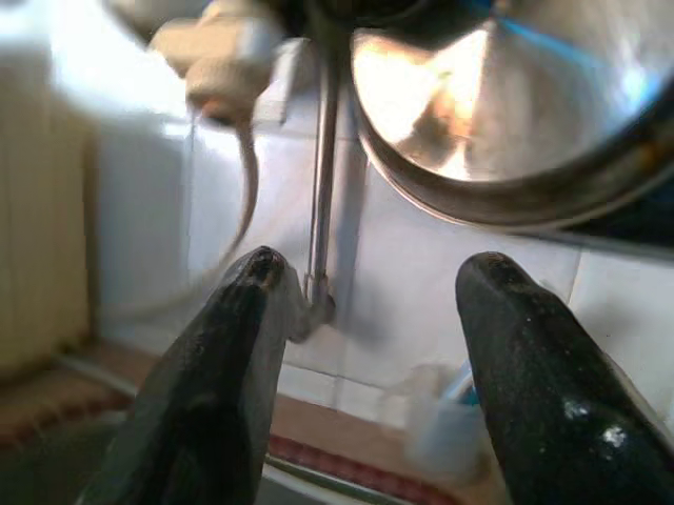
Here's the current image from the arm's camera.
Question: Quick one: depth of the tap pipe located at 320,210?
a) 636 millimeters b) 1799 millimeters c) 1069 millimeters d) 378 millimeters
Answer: d

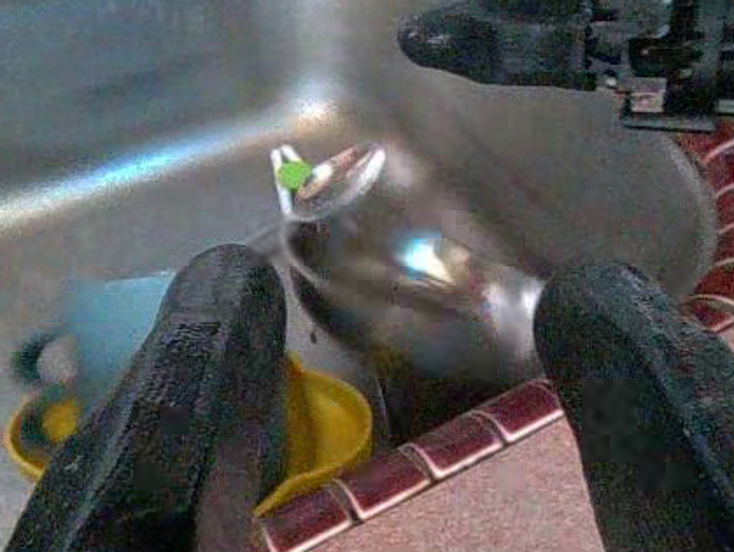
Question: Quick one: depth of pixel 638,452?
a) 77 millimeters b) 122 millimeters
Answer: a

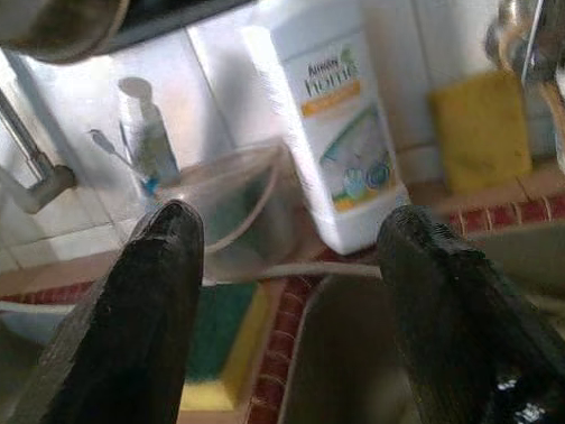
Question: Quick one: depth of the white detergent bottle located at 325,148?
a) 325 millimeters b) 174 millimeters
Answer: a

